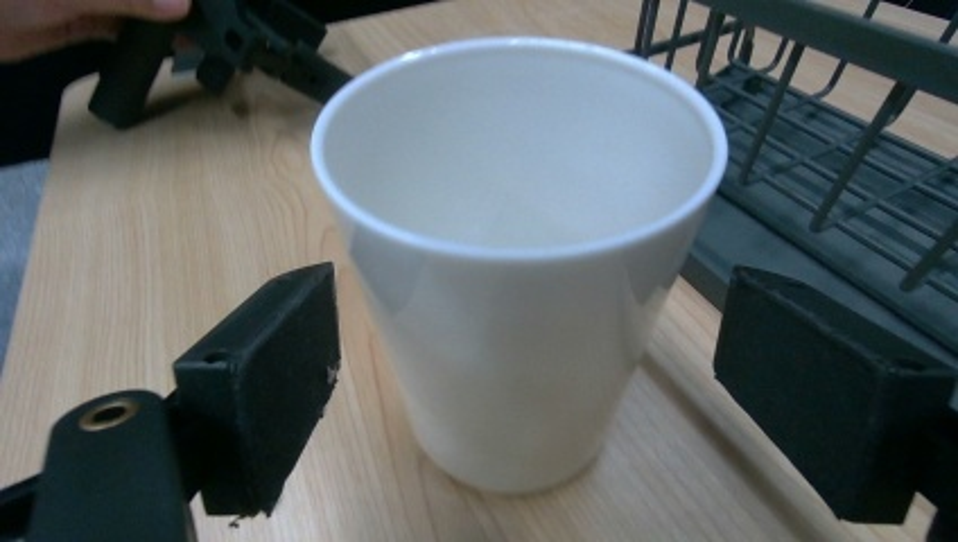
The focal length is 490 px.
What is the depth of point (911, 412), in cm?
6.2
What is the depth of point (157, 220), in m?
0.24
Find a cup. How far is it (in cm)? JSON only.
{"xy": [520, 152], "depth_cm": 12.9}
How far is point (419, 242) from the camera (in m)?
0.07
